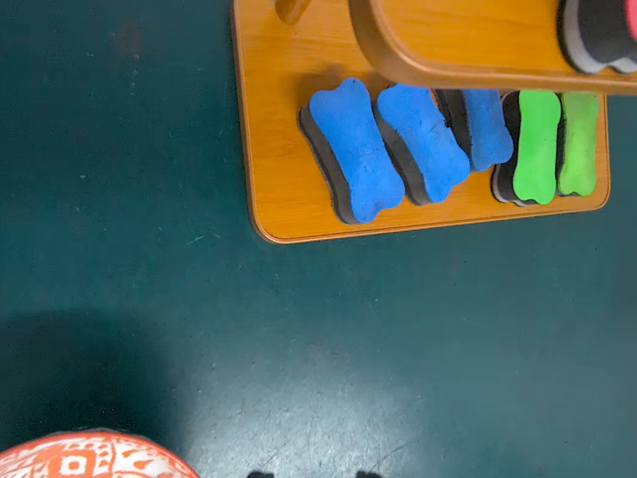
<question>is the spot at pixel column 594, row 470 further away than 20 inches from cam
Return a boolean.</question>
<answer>False</answer>
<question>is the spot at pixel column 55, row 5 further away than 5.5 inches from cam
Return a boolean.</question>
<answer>True</answer>
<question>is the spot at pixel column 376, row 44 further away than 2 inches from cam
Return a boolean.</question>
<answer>True</answer>
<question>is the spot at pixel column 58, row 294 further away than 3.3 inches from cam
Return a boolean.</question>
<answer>True</answer>
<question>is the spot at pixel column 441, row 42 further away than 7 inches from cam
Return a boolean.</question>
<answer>False</answer>
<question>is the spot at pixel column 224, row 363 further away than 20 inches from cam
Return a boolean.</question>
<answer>False</answer>
